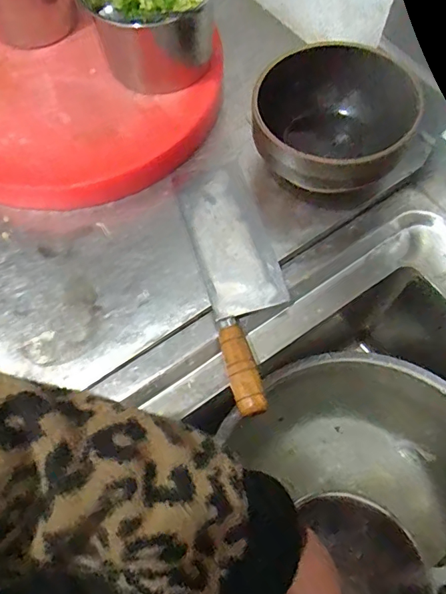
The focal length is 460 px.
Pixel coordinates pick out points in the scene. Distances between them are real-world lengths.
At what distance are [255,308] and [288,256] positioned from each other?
7.9 cm

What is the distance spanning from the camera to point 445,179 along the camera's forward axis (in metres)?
0.556

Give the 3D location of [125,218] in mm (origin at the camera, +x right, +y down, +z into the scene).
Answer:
(-119, -95, 559)

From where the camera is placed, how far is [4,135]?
55.2 cm

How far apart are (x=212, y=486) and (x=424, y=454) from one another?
0.450m

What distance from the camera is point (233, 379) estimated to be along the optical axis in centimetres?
45.7

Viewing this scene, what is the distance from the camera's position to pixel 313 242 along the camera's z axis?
54.6 cm

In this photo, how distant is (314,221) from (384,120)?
142 mm

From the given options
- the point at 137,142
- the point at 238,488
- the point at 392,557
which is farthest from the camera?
the point at 137,142

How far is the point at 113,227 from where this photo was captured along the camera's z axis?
0.556 meters

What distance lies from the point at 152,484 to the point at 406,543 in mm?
283

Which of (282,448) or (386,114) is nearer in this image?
(386,114)

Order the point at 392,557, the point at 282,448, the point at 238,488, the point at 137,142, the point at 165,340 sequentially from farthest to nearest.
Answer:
the point at 282,448, the point at 137,142, the point at 165,340, the point at 392,557, the point at 238,488

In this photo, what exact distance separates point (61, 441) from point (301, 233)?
396mm

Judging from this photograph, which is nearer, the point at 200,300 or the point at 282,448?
the point at 200,300

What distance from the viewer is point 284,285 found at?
518 mm

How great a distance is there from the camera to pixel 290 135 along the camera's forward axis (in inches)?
22.35

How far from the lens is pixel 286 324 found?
0.513 meters

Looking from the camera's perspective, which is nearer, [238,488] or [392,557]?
[238,488]

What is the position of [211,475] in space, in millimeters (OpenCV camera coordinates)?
(-7, 106, 272)

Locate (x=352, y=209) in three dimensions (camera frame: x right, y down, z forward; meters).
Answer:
(0.157, -0.105, 0.556)

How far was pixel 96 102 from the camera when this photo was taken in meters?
0.576

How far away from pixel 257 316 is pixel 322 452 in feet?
0.793
